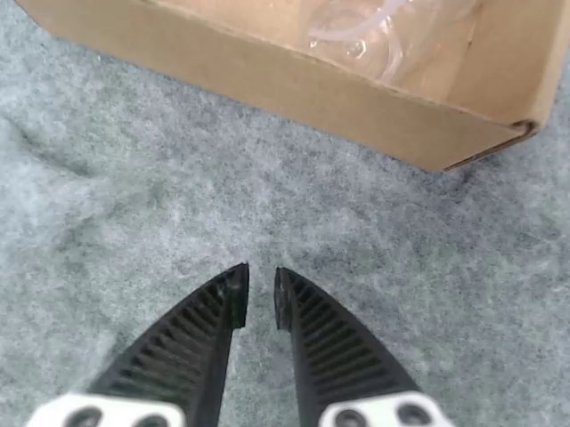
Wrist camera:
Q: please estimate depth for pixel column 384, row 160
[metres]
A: It's 0.147m away.
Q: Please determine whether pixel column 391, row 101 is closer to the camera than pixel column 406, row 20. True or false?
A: True.
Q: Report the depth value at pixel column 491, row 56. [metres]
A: Roughly 0.127m from the viewpoint.
